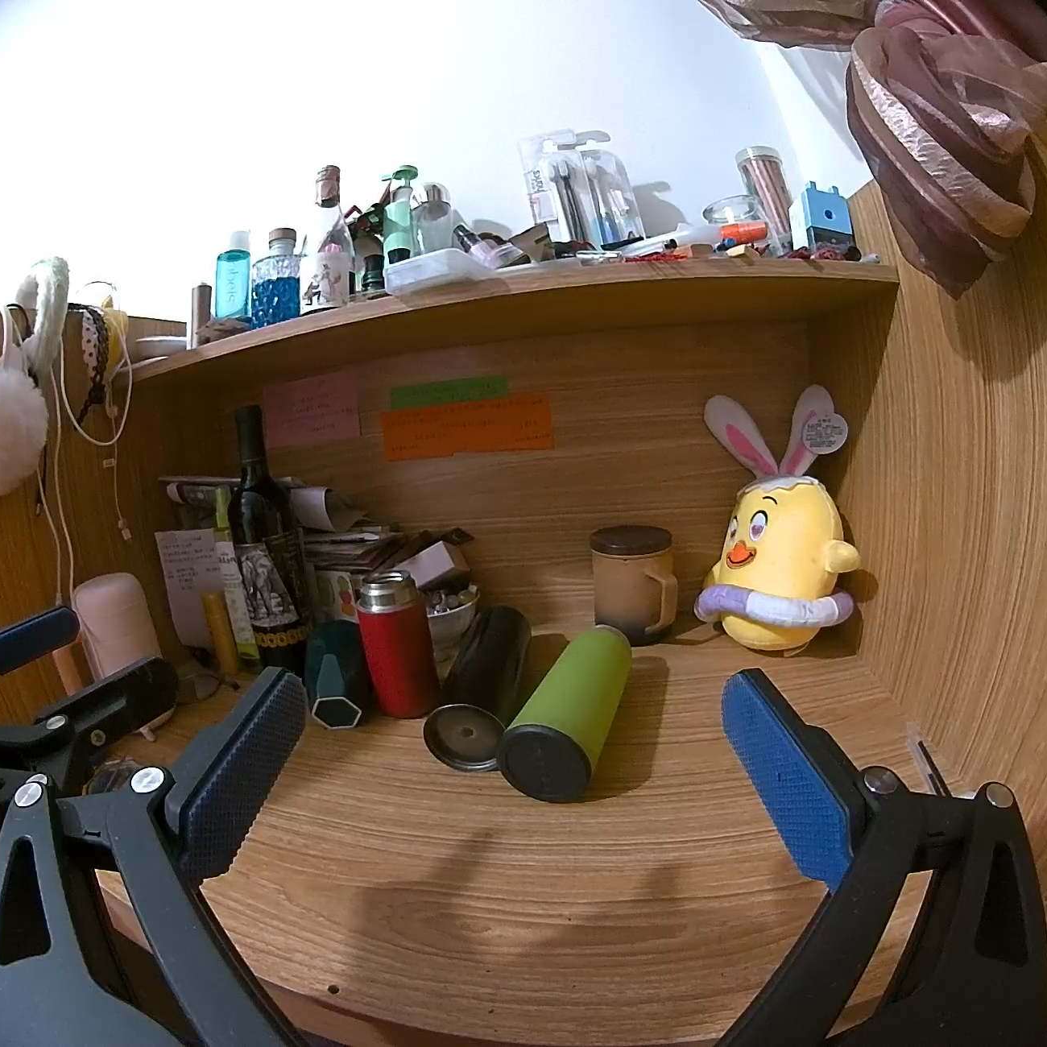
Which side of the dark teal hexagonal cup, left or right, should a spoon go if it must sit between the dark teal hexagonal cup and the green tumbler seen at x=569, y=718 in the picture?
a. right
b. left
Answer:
a
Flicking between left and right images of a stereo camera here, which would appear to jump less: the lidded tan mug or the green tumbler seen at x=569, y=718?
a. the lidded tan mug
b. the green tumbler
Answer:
a
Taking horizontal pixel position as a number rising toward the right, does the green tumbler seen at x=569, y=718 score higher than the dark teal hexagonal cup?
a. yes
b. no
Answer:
a
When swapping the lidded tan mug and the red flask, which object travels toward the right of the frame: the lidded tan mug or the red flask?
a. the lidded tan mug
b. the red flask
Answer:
b
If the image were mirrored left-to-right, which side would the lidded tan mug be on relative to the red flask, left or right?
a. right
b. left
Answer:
b
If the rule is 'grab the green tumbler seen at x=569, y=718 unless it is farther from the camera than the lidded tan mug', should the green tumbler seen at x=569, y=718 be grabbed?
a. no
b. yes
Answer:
b
